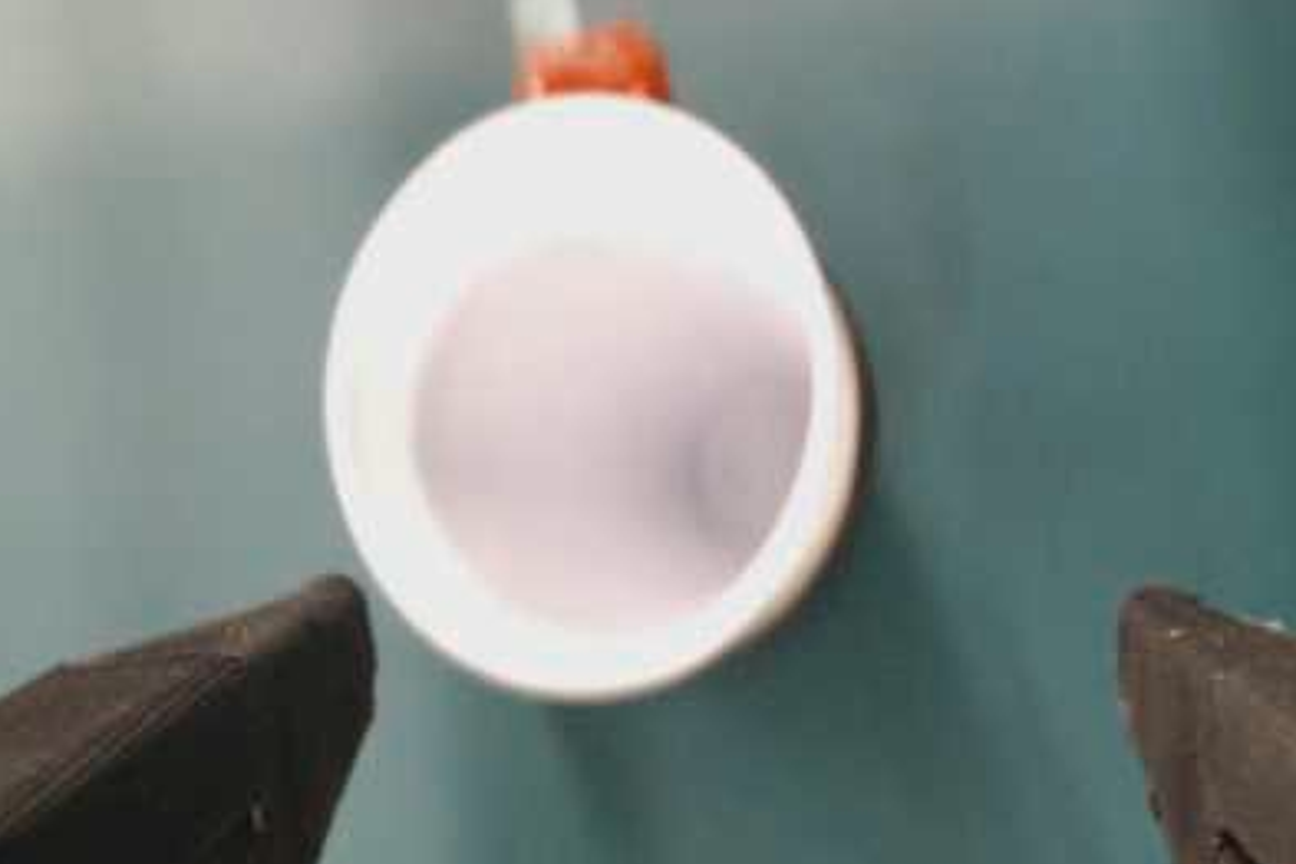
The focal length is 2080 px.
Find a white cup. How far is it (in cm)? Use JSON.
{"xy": [595, 384], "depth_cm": 34.4}
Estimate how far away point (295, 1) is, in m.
0.39
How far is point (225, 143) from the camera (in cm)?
38.4
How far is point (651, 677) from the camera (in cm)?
29.9
